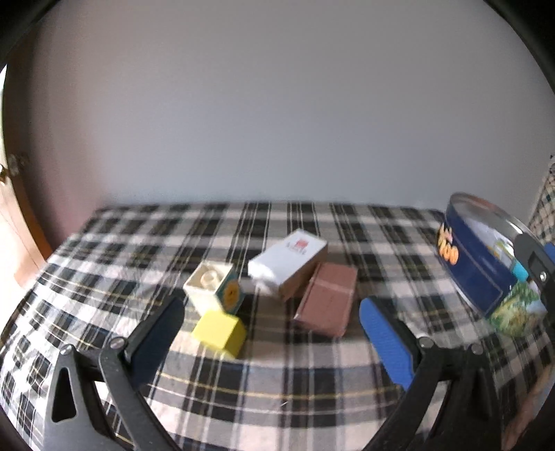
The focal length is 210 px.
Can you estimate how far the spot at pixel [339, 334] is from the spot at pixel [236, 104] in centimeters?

About 32.3 cm

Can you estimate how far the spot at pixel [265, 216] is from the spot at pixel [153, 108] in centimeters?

About 27.5 cm

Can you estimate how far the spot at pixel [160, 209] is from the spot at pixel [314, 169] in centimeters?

About 27.9 cm

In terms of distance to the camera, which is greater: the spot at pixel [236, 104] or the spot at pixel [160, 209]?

The spot at pixel [160, 209]

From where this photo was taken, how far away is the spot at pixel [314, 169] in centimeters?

About 32.6 cm

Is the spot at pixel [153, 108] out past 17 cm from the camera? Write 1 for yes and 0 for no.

1

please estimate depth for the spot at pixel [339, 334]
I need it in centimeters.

About 14.8 cm

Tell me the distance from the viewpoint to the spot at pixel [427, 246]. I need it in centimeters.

About 24.9 cm

